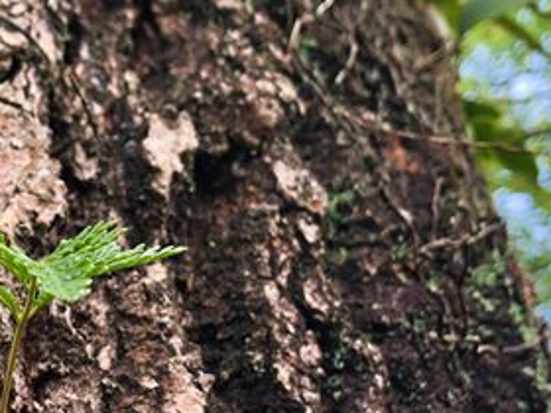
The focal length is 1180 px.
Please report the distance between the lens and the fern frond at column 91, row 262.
I'd estimate 163 mm.

